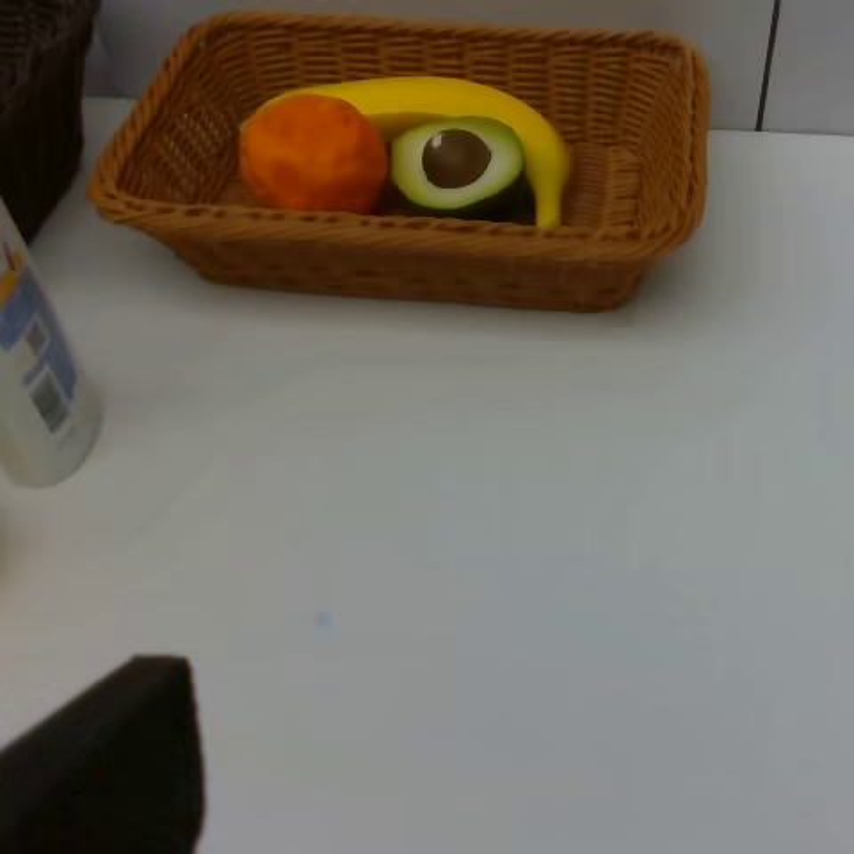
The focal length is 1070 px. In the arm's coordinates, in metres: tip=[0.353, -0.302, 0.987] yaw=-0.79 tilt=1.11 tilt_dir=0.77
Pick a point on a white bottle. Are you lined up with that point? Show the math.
White bottle: pixel (38, 385)
Going straight down, the gripper lands: below the image
Offset right in the image ≈ -0.218 m
Offset up in the image ≈ 0.259 m
Image right, in the arm's axes = (cos(yaw), sin(yaw)) = (cos(-0.79), sin(-0.79)) = (0.704, -0.710)
Image up, in the arm's axes = (-sin(yaw), cos(yaw)) = (0.710, 0.704)
Move = offset right × image right + offset up × image up = -0.218 × (0.704, -0.710) + 0.259 × (0.710, 0.704) = (0.030, 0.337) m
New position = tip + move = (0.353, -0.302) + (0.030, 0.337) = (0.383, 0.035) m
Distance to move = √(0.030² + 0.337²) = 0.338 m
Lined up (within 0.02 m)? 0.338 ≥ 0.02, so no
